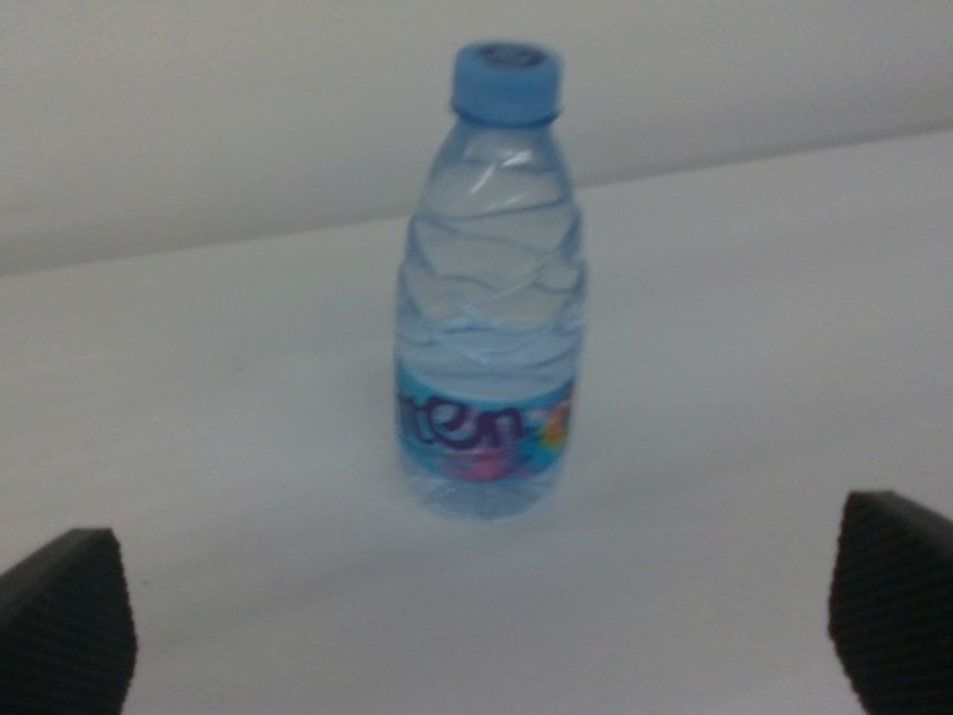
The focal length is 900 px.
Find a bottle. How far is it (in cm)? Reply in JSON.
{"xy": [491, 298], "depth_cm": 27.4}
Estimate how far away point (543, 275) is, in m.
0.277
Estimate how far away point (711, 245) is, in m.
0.524
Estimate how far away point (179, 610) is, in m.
0.311
